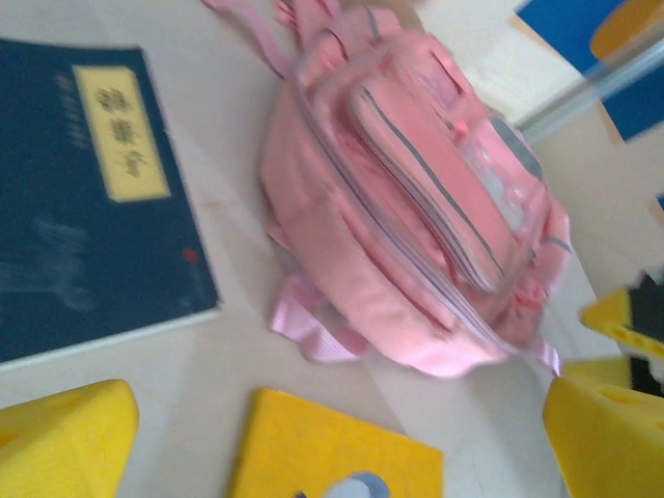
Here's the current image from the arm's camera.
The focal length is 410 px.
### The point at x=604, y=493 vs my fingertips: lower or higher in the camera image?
lower

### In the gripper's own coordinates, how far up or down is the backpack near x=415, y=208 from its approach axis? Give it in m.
down by 0.041 m

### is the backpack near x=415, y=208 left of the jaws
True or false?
false

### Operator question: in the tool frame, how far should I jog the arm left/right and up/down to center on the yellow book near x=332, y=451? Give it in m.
left by 0.003 m / down by 0.145 m

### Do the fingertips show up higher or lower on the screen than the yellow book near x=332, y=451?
higher

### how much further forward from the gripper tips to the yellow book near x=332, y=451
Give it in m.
0.093 m

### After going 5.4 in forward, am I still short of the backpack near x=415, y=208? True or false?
true

